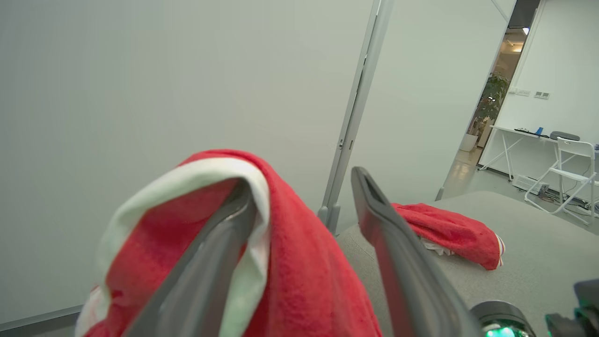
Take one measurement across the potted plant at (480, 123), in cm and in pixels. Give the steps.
Actual span ~ 128.7 cm
Edges: (470, 150), (501, 76)
Span in the image = sqrt((501 - 470)**2 + (150 - 76)**2) = 80 px
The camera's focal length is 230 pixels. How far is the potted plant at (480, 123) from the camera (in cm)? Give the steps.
Depth = focal length * actual span / span in the image = 230 * 128.7 / 80 = 370.0 cm
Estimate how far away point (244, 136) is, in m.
0.58
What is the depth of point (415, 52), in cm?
83.0
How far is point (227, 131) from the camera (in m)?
0.55
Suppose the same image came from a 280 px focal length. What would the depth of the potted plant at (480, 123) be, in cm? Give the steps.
Depth = focal length * actual span / span in the image = 280 * 128.7 / 80 = 450.4 cm
